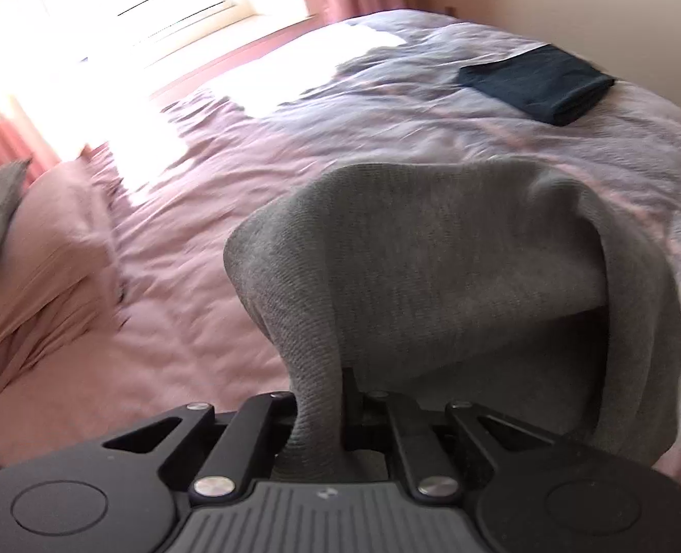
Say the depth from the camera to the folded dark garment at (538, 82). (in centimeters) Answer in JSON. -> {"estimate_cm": 67.6}
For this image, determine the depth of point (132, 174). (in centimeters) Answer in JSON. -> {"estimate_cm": 84.0}
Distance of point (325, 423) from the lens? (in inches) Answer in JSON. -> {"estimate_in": 3.8}
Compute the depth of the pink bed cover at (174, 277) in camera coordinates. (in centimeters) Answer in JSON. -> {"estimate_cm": 57.7}
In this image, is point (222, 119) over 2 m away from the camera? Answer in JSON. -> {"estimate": false}
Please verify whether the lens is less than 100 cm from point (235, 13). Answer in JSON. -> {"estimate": false}
